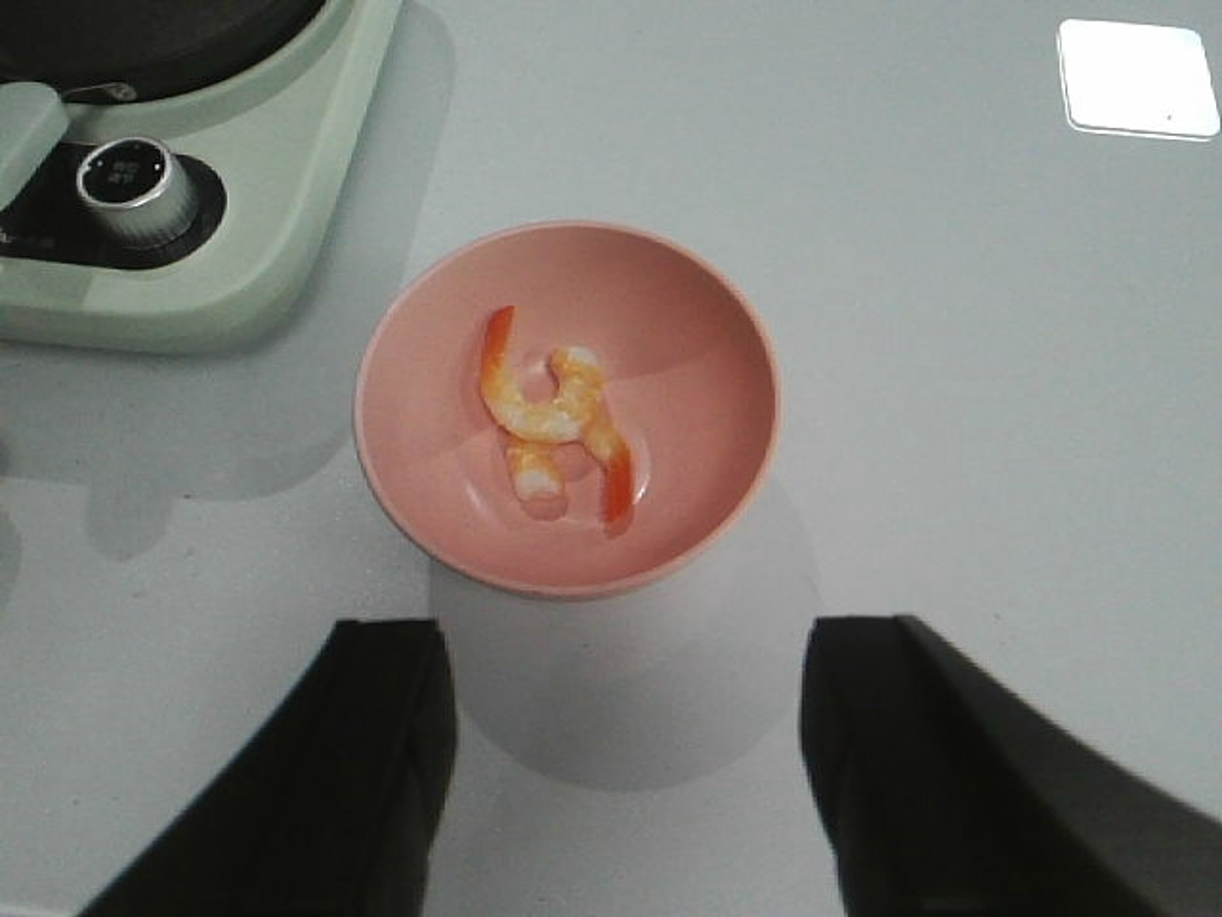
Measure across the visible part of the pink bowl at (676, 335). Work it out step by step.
Real span ≈ 13.2 cm
Edge pixels: (356, 409), (778, 409)
Apparent span = 778 - 356 = 422 px
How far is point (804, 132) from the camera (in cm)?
42.7
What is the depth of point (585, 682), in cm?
31.5
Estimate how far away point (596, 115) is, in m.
0.43
